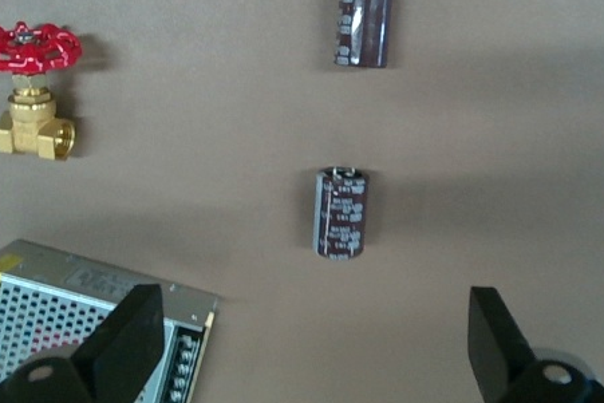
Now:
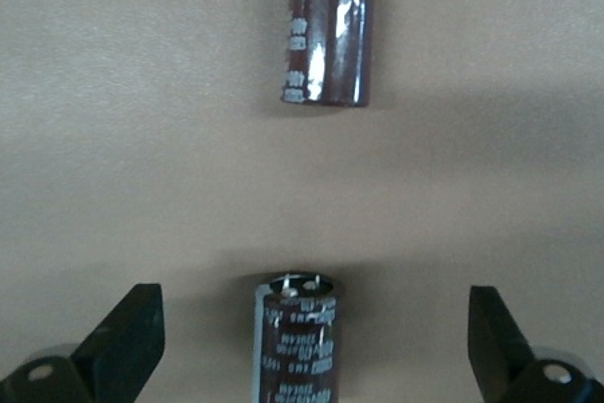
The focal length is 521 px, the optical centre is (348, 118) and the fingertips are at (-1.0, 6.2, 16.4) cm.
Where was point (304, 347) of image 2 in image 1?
[345, 206]
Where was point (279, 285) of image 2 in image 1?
[330, 173]
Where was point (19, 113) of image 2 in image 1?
[171, 66]
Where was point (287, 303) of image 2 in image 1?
[336, 181]
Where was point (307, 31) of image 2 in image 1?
[351, 22]
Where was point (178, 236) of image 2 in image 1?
[267, 144]
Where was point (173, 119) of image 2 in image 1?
[265, 72]
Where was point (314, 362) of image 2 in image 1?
[351, 215]
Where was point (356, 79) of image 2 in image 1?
[379, 52]
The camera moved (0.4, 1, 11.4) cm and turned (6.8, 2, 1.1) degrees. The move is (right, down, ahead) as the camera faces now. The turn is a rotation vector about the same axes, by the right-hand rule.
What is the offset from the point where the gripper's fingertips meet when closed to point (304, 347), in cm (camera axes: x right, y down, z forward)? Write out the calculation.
Match in image 1: (345, 206)
Lens distortion: small
With the camera's turn undone = (345, 206) rotated by (-6.8, -2, -1.1) degrees = (329, 272)
Disparity in y = 272 - 347 = -75 px
Pixels from centre = 272 - 118 = 154 px
Depth = (focal length · move down - pixels from centre · move ahead) / disparity = (521 · 1 - 154 · 11.4) / (-75) = (521 - 1755.6) / (-75) = -1234.6 / (-75) = 16.5 cm
Right of the camera = (x - centre x) · depth / focal length = (304 - 348) · 16.5 / 521 = -1.4 cm
Down from the camera = (y - centre y) · depth / focal length = (347 - 118) · 16.5 / 521 = 7.3 cm
From the fingertips = (right, down, depth) - fingertips = (-1.4, 7.3, 16.5) - (-1.0, 6.2, 16.4) = (-0.4, 1.1, 0.1) cm
Between the fingers? maybe
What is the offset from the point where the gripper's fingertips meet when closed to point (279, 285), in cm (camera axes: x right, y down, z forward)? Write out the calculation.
Match in image 1: (330, 173)
Lens distortion: small
With the camera's turn undone = (330, 173) rotated by (-6.8, -2, -1.1) degrees = (313, 237)
Disparity in y = 237 - 285 = -48 px
Pixels from centre = 237 - 118 = 119 px
Depth = (focal length · move down - pixels from centre · move ahead) / disparity = (521 · 1 - 119 · 11.4) / (-48) = (521 - 1356.6) / (-48) = -835.6 / (-48) = 17.4 cm
Right of the camera = (x - centre x) · depth / focal length = (279 - 348) · 17.4 / 521 = -2.3 cm
Down from the camera = (y - centre y) · depth / focal length = (285 - 118) · 17.4 / 521 = 5.6 cm
From the fingertips = (right, down, depth) - fingertips = (-2.3, 5.6, 17.4) - (-1.0, 6.2, 16.4) = (-1.3, -0.6, 1.0) cm
Between the fingers? maybe
